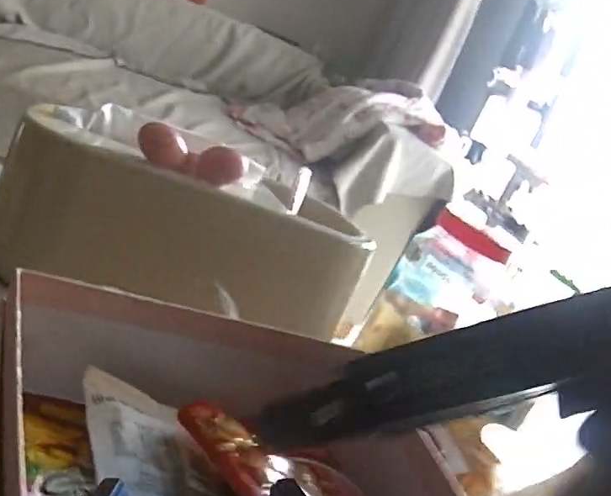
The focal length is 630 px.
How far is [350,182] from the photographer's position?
1.65 m

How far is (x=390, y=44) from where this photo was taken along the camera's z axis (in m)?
2.23

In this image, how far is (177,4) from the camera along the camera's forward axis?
1.90m

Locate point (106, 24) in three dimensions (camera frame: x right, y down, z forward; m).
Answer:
(-0.594, -0.721, 1.832)

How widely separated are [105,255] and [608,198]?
10.755ft

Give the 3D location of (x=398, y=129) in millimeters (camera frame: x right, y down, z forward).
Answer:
(255, -321, 1678)

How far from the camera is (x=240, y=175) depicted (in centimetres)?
35.9

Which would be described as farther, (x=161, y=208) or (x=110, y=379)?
(x=161, y=208)

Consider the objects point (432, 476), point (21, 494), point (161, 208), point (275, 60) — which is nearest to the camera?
point (21, 494)

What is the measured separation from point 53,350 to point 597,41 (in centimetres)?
342.6

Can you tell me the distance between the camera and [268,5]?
2.19m

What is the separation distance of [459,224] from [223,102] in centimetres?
165.8

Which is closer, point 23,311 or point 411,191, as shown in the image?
point 23,311

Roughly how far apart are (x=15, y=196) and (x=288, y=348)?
17.5 cm

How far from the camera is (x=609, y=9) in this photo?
113.17 inches

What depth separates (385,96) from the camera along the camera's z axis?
181.0cm

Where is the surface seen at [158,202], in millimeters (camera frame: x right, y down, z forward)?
(-79, -26, 336)

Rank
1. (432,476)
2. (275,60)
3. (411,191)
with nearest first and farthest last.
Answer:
(432,476), (411,191), (275,60)

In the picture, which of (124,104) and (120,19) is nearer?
(124,104)

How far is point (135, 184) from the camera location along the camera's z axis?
0.33m

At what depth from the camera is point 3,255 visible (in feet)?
1.09

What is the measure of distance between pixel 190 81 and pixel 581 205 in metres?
2.27

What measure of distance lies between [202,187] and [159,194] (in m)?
0.02
